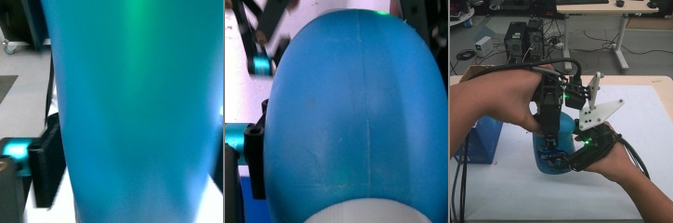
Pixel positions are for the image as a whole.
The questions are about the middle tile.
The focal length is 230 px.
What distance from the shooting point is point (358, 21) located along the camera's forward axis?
0.075 m

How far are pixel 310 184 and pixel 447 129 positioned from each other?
0.147 feet

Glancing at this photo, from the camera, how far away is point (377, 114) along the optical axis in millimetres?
65

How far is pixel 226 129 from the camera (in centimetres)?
8.8

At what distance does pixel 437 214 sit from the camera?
6.6 centimetres

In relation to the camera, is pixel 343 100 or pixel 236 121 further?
pixel 236 121

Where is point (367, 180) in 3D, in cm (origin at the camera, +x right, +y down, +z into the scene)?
(0.8, 1.9, 6.2)

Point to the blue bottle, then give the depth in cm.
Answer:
(361, 118), 6.4 cm

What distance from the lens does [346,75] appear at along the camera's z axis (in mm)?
66

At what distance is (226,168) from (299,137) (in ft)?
0.079

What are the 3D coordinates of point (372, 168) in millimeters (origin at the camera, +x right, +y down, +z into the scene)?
(10, 15, 62)

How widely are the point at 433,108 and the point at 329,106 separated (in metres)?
0.032

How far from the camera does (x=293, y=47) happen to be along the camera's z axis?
76 millimetres

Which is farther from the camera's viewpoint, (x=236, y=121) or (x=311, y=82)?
(x=236, y=121)

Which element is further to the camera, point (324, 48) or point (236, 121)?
point (236, 121)

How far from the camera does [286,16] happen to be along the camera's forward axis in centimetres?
26.6

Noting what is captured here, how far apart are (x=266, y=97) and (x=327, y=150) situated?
253 mm

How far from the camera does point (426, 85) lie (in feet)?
0.234
